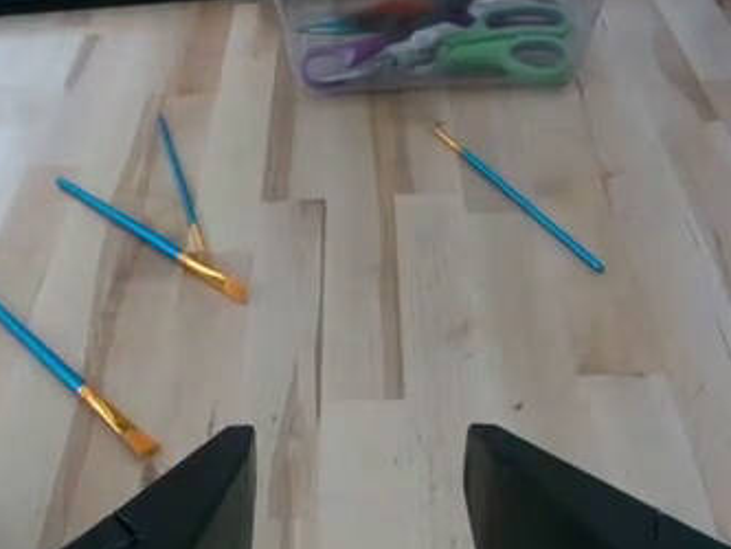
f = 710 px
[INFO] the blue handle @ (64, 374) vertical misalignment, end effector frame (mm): down: 102
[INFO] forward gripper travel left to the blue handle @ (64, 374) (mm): 261
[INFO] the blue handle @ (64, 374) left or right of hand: left
